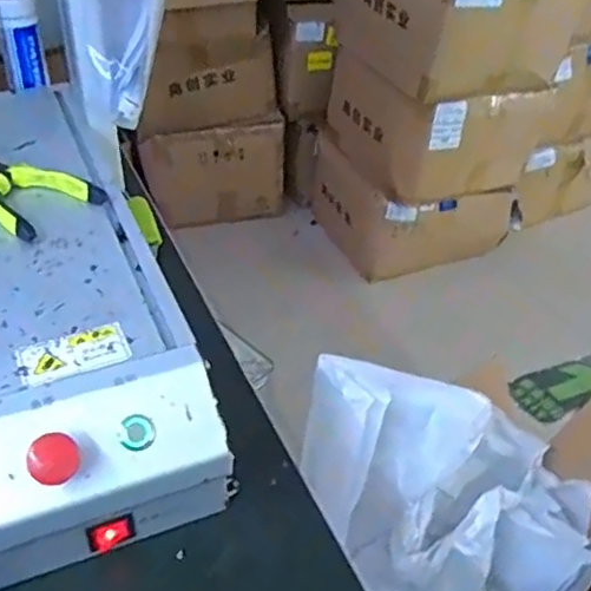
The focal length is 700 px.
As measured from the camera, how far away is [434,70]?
157.8 centimetres

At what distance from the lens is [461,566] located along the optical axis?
80.1 centimetres

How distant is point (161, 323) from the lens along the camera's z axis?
1.607ft

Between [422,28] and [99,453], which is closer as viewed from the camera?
[99,453]

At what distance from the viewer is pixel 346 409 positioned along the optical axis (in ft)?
2.352

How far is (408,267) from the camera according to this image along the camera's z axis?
197.6 centimetres

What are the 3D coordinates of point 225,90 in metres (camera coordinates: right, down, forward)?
(-0.210, -0.619, 2.084)

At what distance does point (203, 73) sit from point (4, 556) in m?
1.775

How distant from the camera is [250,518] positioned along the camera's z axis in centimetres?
51.2

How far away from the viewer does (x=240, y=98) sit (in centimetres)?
212.4

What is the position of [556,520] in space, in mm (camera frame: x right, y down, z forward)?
(309, 267, 877)

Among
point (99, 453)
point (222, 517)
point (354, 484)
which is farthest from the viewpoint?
point (354, 484)

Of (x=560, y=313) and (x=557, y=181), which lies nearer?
(x=560, y=313)

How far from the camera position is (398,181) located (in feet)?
5.982

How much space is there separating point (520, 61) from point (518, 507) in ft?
3.709

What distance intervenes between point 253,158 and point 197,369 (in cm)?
180.5

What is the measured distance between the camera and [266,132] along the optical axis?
2.197 metres

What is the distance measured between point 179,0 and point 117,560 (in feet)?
5.293

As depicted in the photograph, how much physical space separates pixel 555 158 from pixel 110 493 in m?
1.952

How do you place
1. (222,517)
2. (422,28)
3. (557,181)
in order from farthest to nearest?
(557,181) → (422,28) → (222,517)

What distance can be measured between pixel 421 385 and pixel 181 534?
37.4cm

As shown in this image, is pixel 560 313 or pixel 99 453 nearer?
pixel 99 453

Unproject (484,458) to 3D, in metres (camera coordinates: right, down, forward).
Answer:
(0.235, 0.202, 0.911)
